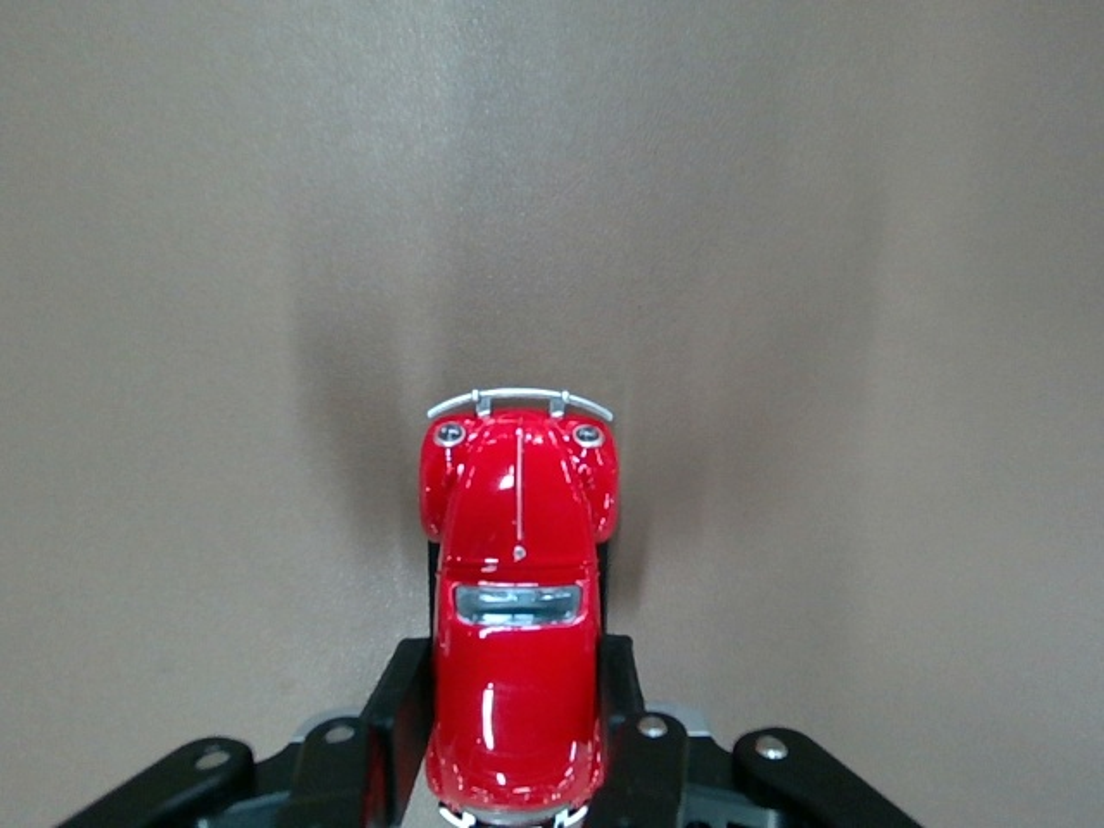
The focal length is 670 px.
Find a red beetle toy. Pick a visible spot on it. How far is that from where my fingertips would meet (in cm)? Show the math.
Where the fingertips would meet: at (515, 674), depth ~ 16.4 cm
Red beetle toy: at (520, 482), depth ~ 13.4 cm
Forward = object depth - fingertip depth = 13.4 - 16.4 = -3.0 cm
Right of the fingertips ~ 0.3 cm
Down from the fingertips ~ -5.0 cm
Total distance = sqrt(forward**2 + right**2 + down**2) = sqrt((-3.0)**2 + 0.3**2 + (-5.0)**2) = 5.8 cm
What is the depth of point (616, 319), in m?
0.160
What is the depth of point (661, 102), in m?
0.152
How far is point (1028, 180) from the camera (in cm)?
15.9
